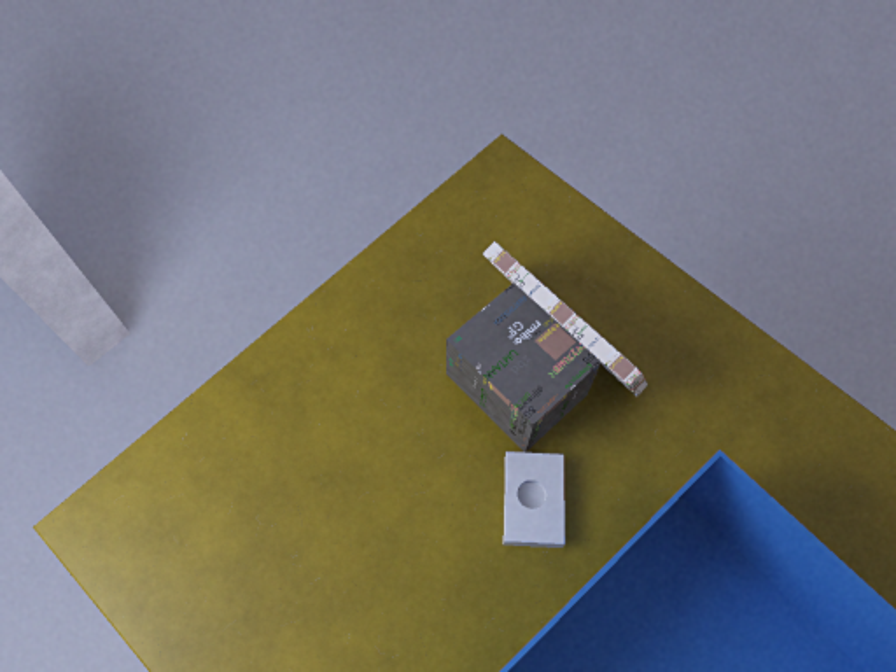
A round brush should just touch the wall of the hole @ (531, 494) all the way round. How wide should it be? 2.6 cm
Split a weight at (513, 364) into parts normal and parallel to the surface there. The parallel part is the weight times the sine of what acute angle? 0 degrees
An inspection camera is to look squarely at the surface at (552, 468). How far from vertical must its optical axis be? 0 degrees
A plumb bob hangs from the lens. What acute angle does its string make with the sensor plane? 64 degrees
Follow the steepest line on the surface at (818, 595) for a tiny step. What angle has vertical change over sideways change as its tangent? 90 degrees
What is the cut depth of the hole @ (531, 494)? 1.0 cm
